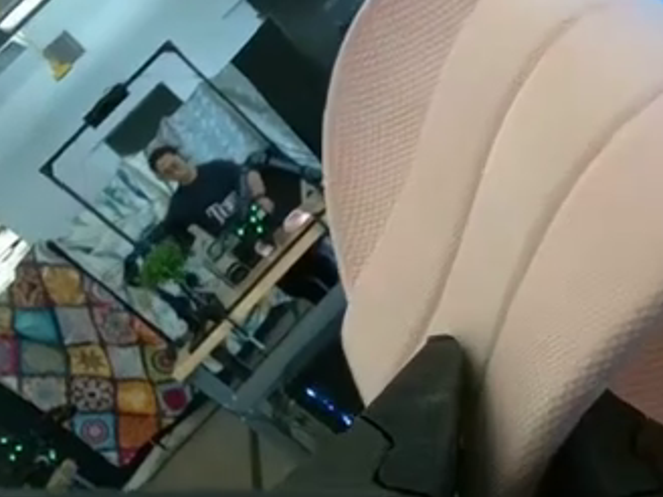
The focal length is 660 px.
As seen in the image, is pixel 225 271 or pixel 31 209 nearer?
pixel 225 271

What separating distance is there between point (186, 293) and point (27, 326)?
1.33 meters

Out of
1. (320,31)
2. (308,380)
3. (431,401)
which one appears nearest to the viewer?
(431,401)

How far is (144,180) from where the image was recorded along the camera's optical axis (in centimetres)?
388.9

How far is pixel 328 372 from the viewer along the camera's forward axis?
302.7 centimetres

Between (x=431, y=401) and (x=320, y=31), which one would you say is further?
(x=320, y=31)

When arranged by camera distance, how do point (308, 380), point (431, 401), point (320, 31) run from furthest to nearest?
point (320, 31) → point (308, 380) → point (431, 401)

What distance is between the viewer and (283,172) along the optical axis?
369.3 centimetres

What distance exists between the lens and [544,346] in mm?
81

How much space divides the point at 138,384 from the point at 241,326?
1.26 m

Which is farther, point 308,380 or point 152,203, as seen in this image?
point 152,203

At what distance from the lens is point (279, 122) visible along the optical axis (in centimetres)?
379.4

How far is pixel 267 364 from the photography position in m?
3.26

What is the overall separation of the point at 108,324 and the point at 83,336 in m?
0.16

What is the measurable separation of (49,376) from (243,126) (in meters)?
1.92

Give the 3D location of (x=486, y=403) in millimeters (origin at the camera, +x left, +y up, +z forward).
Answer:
(-21, -21, 87)

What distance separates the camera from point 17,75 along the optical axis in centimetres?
401.0

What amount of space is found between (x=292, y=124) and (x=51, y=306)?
1.82 m

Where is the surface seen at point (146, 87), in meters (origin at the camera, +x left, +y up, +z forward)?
(1.010, 0.893, 3.817)

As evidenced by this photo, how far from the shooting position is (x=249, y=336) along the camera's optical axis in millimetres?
3319

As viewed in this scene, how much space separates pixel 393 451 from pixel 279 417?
335.7 centimetres

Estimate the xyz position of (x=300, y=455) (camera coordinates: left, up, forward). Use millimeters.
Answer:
(148, -1043, 3333)

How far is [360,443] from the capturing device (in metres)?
0.07
